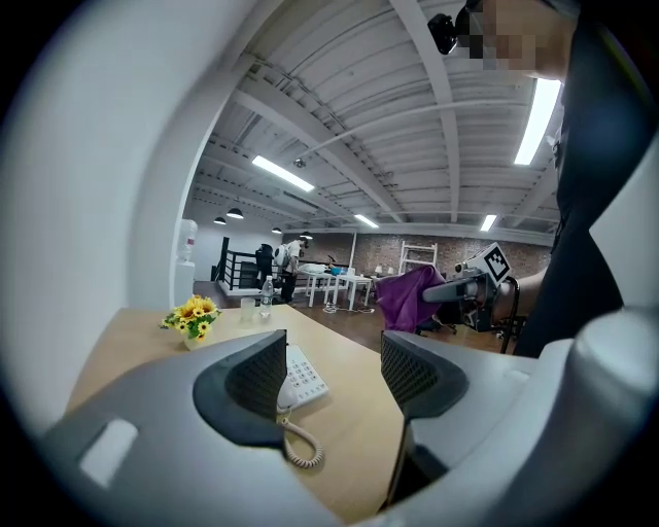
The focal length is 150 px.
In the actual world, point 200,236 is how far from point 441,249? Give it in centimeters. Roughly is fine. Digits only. 814
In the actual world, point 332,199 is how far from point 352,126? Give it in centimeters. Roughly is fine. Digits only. 290
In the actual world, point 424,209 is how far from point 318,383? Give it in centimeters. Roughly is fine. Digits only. 470
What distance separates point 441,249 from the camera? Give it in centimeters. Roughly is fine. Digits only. 423
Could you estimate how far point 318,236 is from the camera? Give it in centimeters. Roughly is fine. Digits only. 666
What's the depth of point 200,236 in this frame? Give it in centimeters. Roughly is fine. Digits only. 462
